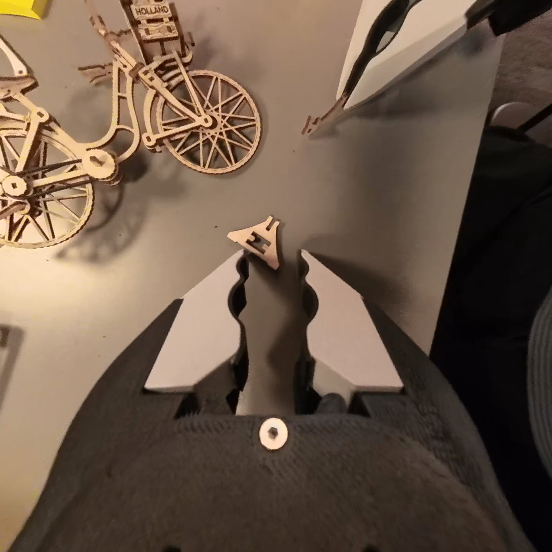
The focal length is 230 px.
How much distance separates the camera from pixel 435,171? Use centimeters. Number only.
15.7

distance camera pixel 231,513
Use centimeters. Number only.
4.0

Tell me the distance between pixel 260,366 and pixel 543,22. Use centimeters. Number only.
165.8

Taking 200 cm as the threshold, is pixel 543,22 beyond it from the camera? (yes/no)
no

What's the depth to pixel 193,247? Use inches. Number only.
6.2

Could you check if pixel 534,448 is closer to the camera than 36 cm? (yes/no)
yes

